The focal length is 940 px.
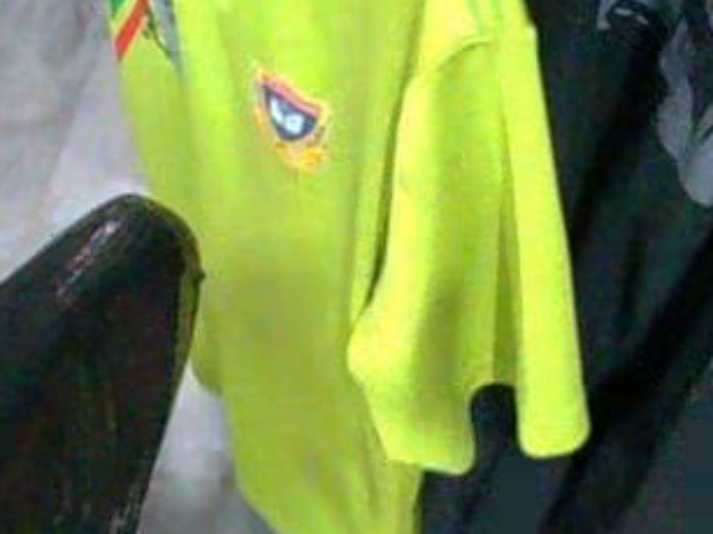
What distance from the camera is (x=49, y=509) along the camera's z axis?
71 mm

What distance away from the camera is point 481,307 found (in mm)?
363

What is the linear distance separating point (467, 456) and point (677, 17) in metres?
0.211

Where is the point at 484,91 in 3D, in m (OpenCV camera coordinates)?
(0.040, -0.056, 0.293)

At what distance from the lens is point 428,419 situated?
0.405m

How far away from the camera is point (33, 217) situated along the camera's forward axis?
3.559 ft

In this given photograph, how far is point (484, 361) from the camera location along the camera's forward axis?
0.387 metres

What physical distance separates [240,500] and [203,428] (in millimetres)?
83

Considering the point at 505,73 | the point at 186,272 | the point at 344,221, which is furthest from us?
the point at 344,221

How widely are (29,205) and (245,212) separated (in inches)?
25.88

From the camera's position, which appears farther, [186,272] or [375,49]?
[375,49]

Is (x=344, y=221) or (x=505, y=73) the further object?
(x=344, y=221)

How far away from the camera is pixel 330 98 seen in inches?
15.57

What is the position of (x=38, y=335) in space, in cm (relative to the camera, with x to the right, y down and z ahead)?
(-2.4, 0.5, 7.4)

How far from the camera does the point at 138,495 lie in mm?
90

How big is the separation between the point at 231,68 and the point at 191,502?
0.503 metres

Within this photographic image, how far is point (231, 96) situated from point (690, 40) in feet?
0.786

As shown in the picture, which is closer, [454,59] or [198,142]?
[454,59]

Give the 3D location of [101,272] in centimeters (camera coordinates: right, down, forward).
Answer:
(-2.2, 0.0, 8.3)

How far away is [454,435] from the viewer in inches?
16.32

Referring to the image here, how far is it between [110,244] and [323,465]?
552 mm

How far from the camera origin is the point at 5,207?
109.5 cm

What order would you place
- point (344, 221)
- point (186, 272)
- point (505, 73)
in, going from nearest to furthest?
point (186, 272)
point (505, 73)
point (344, 221)
